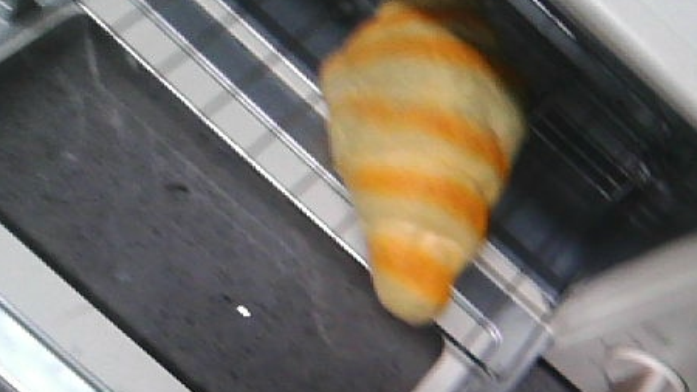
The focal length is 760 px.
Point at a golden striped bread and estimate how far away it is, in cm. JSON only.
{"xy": [426, 121], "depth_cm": 26.8}
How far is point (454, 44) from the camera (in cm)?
27.0
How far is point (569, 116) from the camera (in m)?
0.389
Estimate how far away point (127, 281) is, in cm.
32.7
